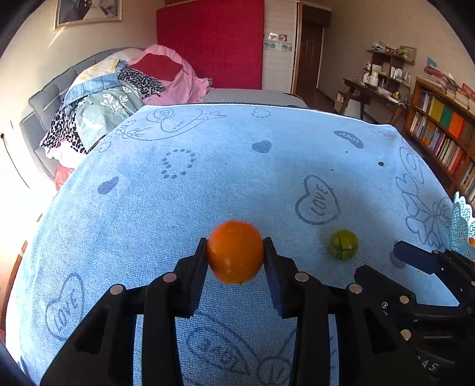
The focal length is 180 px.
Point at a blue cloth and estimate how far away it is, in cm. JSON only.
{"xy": [175, 172], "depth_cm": 22.7}
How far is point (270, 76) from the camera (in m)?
2.613
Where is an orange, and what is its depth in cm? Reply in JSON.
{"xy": [234, 247], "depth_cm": 10.1}
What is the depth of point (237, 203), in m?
0.194
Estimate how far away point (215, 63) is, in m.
2.307
